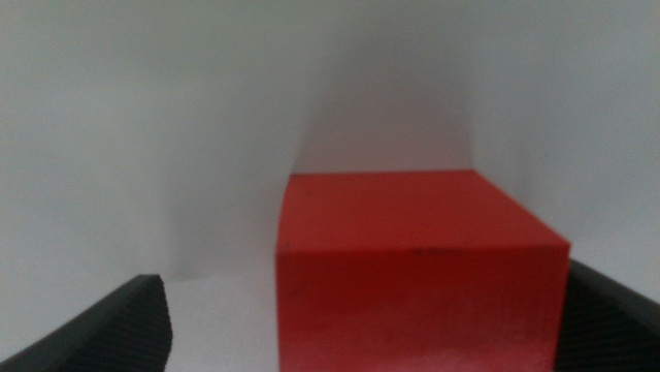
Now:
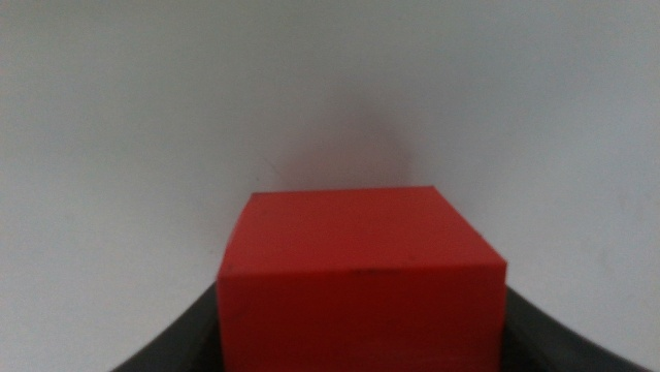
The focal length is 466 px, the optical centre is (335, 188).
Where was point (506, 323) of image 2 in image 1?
on the gripper
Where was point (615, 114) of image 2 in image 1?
out of view
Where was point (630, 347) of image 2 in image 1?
out of view
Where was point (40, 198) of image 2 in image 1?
out of view
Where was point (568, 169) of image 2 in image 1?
out of view
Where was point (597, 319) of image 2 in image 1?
out of view
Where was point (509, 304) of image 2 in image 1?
on the gripper
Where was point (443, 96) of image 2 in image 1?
out of view
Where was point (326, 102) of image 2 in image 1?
out of view
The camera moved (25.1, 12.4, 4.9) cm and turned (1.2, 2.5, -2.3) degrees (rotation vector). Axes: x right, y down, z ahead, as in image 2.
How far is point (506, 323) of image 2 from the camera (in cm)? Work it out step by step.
Match in image 1: it moves with the camera, so can't triangulate
Depth by eye ≈ 8.4 cm
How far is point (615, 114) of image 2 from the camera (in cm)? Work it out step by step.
Match in image 1: out of view, so can't triangulate
Depth by eye ≈ 12.8 cm
